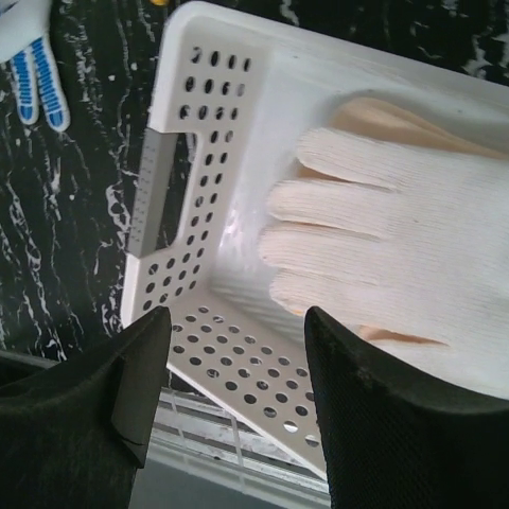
[request] The white glove located at (450, 248): still ahead of the fingertips after they advance 9 centimeters in the direction they face? Write 1 for yes and 0 for no.
[reply] 0
[request] Is the white glove located at (450, 248) sitting left or right of the fingertips?
[reply] Right.
[request] How far laterally do the gripper fingers have to travel to be aligned with the blue-dotted glove located at (21, 41)? I need it in cm. Round it.
[reply] Left by 19 centimeters.
[request] The white storage basket located at (245, 82) — depth? I need it in cm. Round it.
[reply] 25 centimeters.
